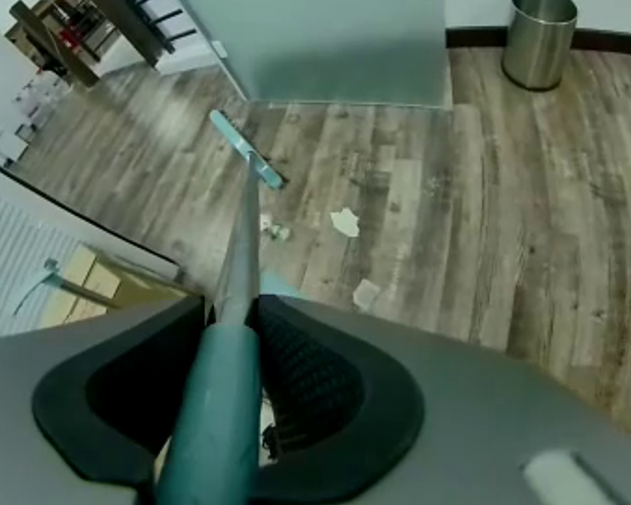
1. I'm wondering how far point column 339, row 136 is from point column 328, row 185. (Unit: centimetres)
About 21.3 centimetres, straight-line.
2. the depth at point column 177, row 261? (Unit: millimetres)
It's about 1067 millimetres away.
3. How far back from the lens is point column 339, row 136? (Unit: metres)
Somewhere near 1.038 metres.
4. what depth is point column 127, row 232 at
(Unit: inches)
Looks like 47.1 inches.
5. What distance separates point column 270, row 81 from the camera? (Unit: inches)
I'd say 41.1 inches.
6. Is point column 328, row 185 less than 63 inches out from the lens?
yes
